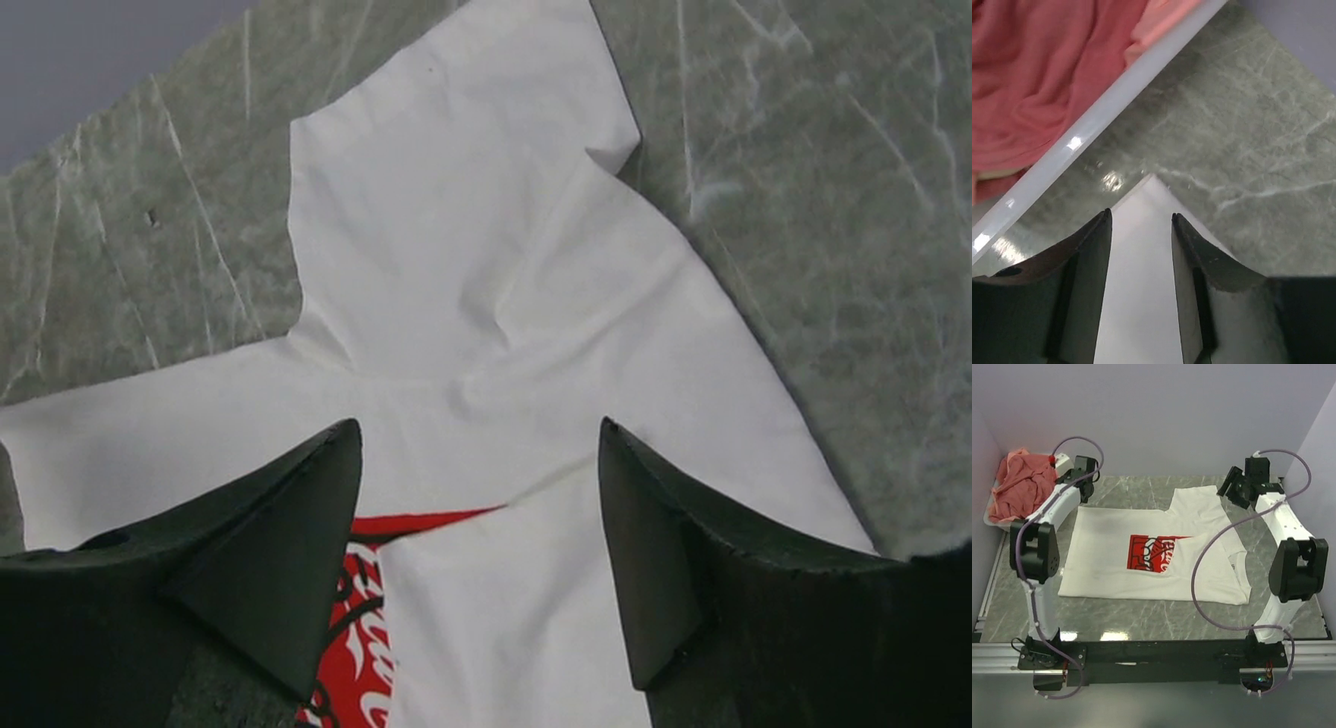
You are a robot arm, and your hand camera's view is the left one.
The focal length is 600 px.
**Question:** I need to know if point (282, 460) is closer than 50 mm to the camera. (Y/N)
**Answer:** N

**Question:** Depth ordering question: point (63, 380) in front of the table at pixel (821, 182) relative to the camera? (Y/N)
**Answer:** N

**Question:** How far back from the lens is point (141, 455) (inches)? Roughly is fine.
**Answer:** around 18 in

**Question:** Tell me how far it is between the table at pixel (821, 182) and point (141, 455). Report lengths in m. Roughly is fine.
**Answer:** around 0.48 m

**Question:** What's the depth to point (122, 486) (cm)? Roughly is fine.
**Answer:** around 47 cm

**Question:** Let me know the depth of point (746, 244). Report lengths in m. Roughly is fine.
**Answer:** around 0.26 m

